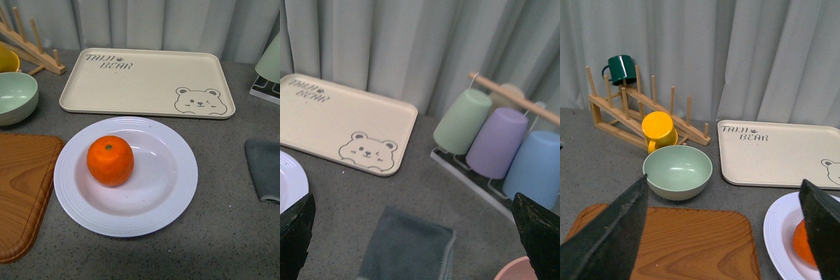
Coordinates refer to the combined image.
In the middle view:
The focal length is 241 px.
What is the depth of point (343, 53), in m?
0.60
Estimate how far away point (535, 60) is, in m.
0.51
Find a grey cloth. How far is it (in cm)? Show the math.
Location: (405, 251)
Endpoints: (368, 242), (451, 270)
Apparent span = √((451 − 368)² + (270 − 242)²) = 88 px
Real span ≈ 12.3 cm
Depth = focal length × real span / apparent span = 241 × 12.3 / 88 = 33.7 cm
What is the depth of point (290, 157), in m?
0.42
